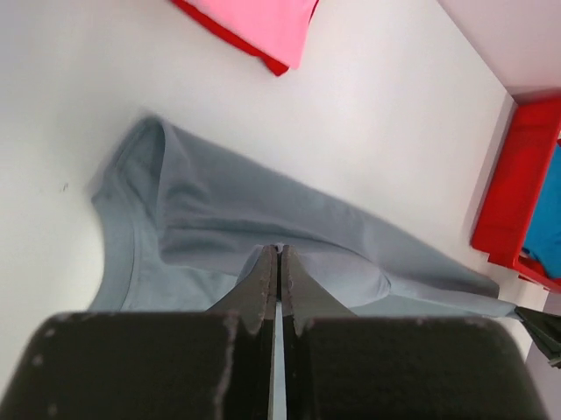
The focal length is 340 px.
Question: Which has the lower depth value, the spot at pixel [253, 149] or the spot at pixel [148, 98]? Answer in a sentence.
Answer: The nearer one is the spot at pixel [148, 98].

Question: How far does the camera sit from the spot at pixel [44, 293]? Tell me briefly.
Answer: 25.3 cm from the camera.

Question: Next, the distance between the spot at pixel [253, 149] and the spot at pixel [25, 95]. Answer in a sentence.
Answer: That's roughly 17.9 cm.

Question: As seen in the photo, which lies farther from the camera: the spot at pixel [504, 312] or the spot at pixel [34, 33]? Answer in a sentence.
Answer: I'd go with the spot at pixel [504, 312].

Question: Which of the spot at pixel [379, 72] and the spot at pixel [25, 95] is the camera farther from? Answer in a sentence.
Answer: The spot at pixel [379, 72] lies farther out.

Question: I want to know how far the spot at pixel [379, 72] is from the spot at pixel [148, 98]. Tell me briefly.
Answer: Looks like 26.6 cm.

